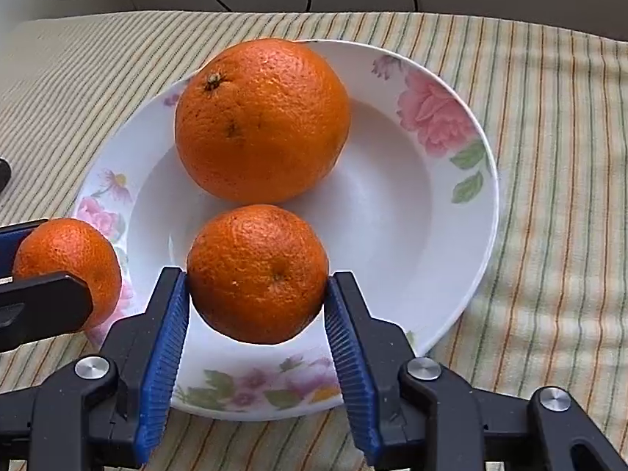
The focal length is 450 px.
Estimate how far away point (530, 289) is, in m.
0.145
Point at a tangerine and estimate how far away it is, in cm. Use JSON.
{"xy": [71, 246], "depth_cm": 13.1}
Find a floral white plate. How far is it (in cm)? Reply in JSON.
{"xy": [405, 209], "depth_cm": 17.3}
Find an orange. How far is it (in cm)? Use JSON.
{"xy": [263, 120], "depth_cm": 16.2}
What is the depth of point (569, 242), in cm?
15.0
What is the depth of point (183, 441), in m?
0.148
